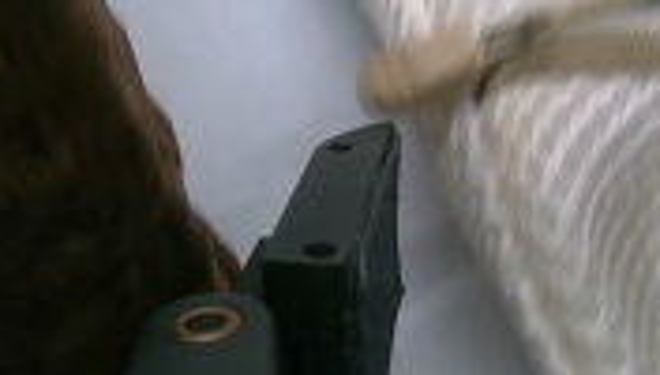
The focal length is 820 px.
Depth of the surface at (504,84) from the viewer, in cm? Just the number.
10
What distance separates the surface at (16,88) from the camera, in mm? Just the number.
68
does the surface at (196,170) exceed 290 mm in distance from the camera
No.
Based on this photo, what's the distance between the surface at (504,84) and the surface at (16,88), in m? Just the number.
0.06
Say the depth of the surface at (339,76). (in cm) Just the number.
15
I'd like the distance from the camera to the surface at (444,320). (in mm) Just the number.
118
